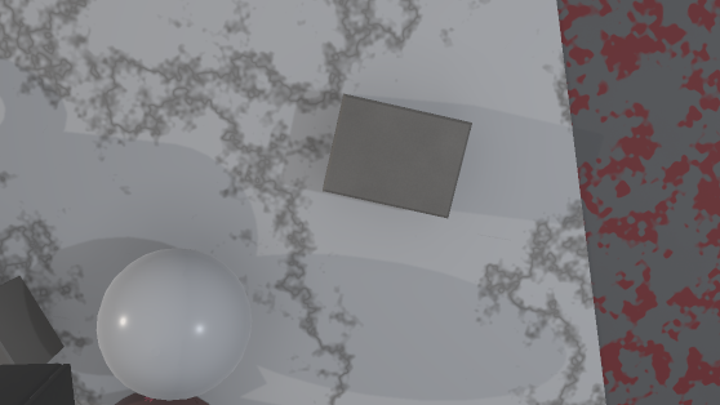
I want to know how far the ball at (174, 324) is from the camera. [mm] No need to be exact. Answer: 258 millimeters
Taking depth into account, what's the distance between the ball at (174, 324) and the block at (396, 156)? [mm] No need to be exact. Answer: 118 millimeters
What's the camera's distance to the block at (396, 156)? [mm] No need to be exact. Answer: 289 millimeters
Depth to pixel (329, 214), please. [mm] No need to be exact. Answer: 318 millimeters
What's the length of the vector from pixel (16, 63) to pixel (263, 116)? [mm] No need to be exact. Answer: 118 millimeters
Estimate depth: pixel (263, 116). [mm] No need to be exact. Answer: 309 millimeters
